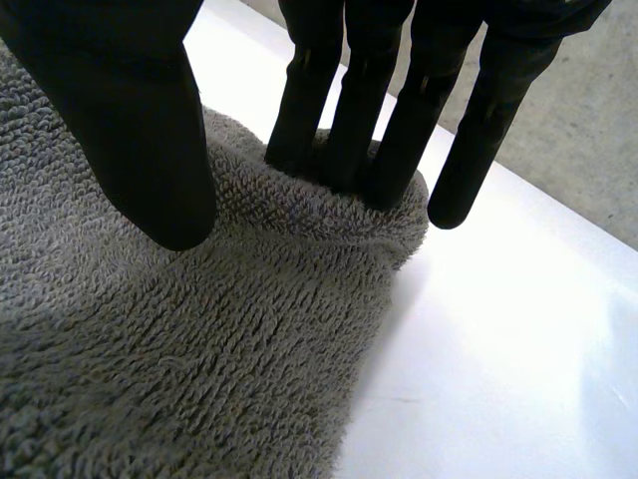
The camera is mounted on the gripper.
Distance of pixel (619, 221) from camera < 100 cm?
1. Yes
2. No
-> 1
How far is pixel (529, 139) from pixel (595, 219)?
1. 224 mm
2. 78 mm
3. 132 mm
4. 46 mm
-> 3
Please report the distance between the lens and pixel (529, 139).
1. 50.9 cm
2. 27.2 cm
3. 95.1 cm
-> 1
